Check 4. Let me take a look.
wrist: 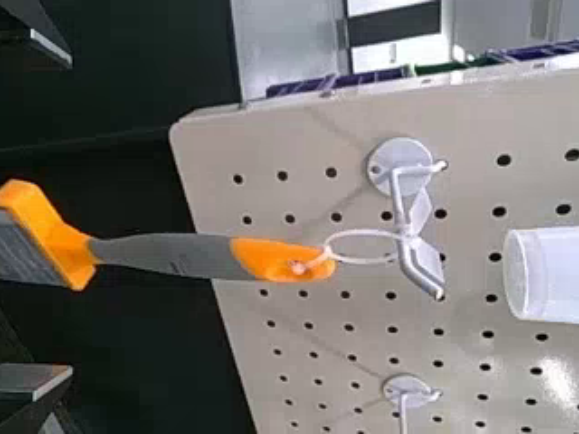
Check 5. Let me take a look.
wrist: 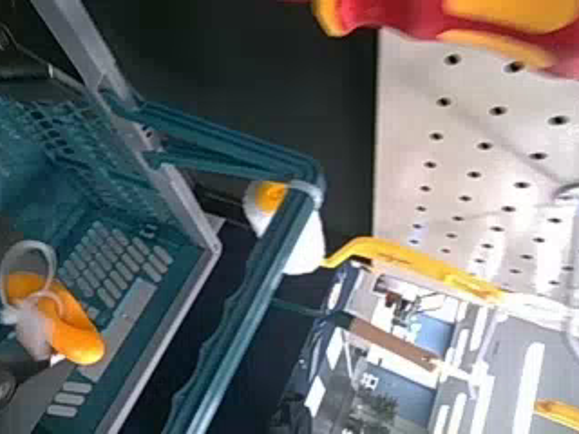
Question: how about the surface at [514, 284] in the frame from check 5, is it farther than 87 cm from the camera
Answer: no

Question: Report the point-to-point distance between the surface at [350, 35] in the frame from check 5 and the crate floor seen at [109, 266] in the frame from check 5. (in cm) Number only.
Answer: 27.2

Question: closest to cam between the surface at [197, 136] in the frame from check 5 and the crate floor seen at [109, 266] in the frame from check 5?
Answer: surface at [197, 136] in the frame from check 5

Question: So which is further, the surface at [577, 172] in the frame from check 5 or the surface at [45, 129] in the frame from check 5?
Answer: surface at [45, 129] in the frame from check 5

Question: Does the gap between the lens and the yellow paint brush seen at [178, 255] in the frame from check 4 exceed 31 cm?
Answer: no

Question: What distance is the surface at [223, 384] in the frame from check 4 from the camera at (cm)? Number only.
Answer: 36.4

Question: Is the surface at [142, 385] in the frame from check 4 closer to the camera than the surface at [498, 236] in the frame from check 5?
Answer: no

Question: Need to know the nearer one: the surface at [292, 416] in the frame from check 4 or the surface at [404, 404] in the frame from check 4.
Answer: surface at [404, 404] in the frame from check 4

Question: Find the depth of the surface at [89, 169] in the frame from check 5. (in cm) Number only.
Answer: 30.2

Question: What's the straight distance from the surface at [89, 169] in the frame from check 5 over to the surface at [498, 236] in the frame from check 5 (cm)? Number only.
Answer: 32.8

